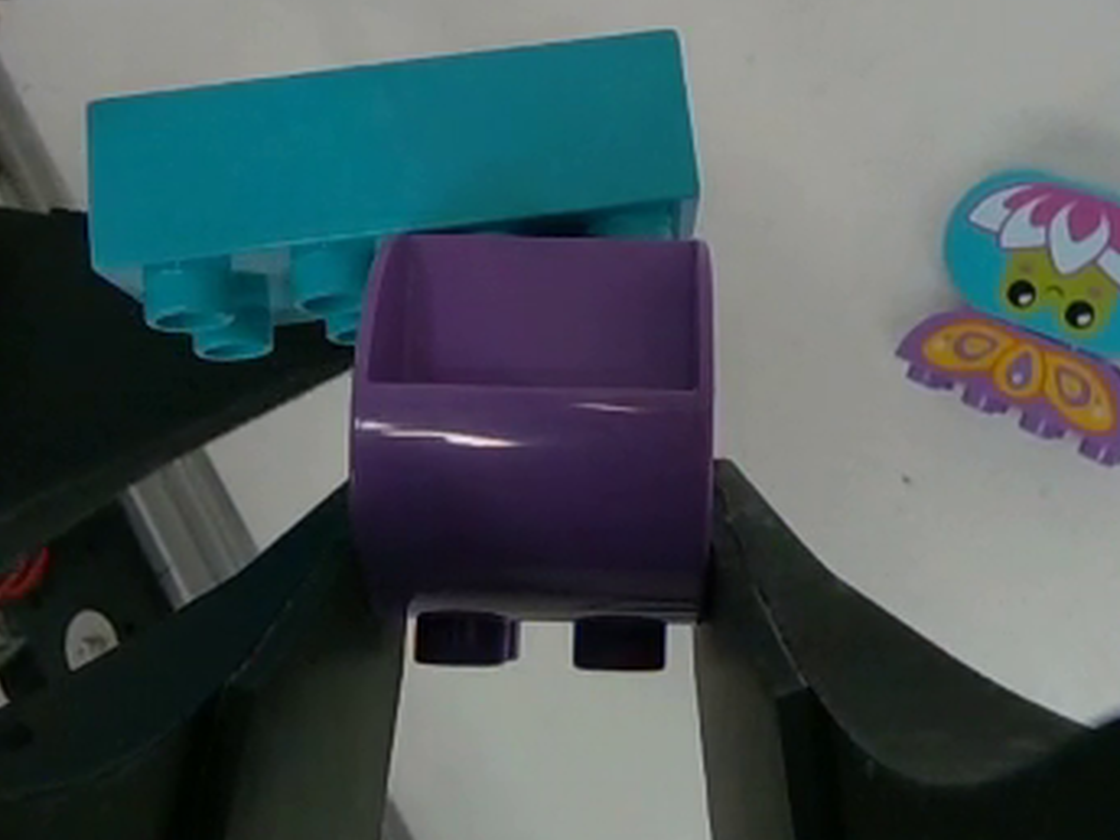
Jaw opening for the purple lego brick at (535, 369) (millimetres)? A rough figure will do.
32 millimeters
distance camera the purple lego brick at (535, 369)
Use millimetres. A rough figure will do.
121 millimeters
